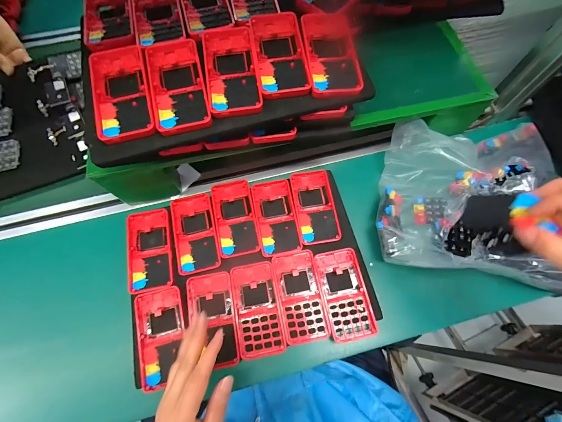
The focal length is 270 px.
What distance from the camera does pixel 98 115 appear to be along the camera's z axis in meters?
0.316

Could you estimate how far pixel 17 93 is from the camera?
515 mm

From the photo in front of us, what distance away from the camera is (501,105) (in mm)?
484

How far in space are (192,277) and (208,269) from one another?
0.025 meters

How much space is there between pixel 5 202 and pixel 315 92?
571mm

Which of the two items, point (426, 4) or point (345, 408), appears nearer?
point (345, 408)

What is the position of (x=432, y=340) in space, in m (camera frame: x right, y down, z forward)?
(0.555, 0.472, 1.002)

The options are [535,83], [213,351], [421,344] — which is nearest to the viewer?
[213,351]

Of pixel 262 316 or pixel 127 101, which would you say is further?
pixel 262 316

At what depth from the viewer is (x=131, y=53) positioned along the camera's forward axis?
1.149 ft

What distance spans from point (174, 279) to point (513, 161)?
1.618ft

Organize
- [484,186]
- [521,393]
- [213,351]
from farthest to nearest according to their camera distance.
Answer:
[521,393] > [484,186] > [213,351]

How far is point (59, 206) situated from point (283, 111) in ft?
1.389

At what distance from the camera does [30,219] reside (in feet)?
1.505

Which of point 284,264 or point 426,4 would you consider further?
point 426,4

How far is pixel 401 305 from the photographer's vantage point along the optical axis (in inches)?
17.88

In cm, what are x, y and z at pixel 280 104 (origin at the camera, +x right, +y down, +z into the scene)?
(0.0, -12.9, 33.3)

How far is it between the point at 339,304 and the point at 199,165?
32.2 cm

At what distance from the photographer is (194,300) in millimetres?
394

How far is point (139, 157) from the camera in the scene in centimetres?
33.7

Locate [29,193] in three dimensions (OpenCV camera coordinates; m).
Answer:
(-0.451, -0.031, 0.493)

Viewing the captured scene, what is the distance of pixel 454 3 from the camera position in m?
0.464

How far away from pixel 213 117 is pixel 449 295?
0.432 metres
